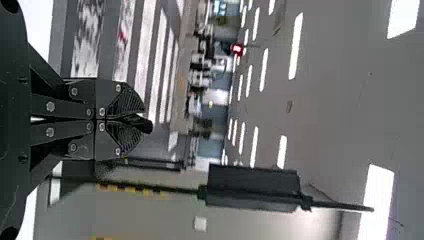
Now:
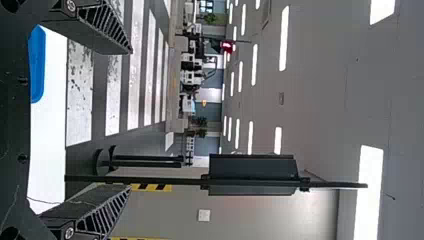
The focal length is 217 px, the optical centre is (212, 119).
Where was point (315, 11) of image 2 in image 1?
[330, 20]
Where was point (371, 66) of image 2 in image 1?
[386, 82]
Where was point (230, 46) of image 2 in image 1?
[240, 50]
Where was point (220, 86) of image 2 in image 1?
[228, 88]
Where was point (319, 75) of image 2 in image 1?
[330, 87]
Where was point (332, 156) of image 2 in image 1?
[338, 172]
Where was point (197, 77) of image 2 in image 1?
[205, 78]
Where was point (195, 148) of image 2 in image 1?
[199, 149]
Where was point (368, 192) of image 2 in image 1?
[374, 215]
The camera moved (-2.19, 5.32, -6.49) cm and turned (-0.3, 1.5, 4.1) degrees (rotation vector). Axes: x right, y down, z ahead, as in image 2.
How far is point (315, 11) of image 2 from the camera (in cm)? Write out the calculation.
Same point in image 1: (330, 20)
Lens distortion: small
Corrected for the turn = (330, 20) rotated by (0.3, -1.5, -4.1) degrees = (316, 12)
Disparity in x = 316 − 315 = 1 px, too small to triangulate
Depth by eye ≈ 319.5 cm
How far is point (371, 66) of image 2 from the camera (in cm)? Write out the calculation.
Same point in image 1: (386, 82)
Lens distortion: small
Corrected for the turn = (386, 82) rotated by (0.3, -1.5, -4.1) degrees = (374, 70)
Disparity in y = 70 − 66 = 4 px, too small to triangulate
Depth by eye ≈ 206.3 cm
